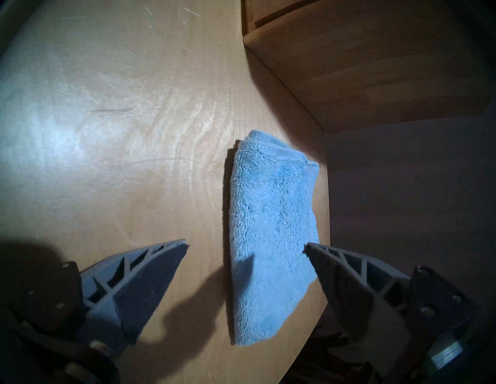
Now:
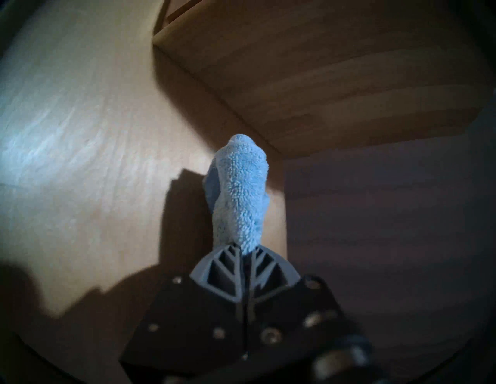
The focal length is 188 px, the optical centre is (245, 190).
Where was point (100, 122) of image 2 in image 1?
[229, 112]
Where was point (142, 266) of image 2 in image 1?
hidden
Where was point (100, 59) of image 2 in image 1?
[220, 60]
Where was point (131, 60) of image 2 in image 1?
[236, 60]
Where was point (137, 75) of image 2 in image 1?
[241, 72]
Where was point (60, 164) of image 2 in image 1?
[215, 144]
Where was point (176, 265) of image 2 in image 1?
hidden
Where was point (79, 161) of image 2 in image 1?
[224, 142]
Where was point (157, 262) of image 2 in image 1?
hidden
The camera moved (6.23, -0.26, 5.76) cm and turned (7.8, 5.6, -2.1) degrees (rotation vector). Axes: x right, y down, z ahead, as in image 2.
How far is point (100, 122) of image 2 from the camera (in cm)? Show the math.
Match in image 1: (229, 112)
Lens distortion: too large to triangulate
Estimated depth ≈ 10.3 cm
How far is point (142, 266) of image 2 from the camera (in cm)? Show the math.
Match in image 1: hidden, so can't triangulate
Estimated depth ≈ 12.0 cm
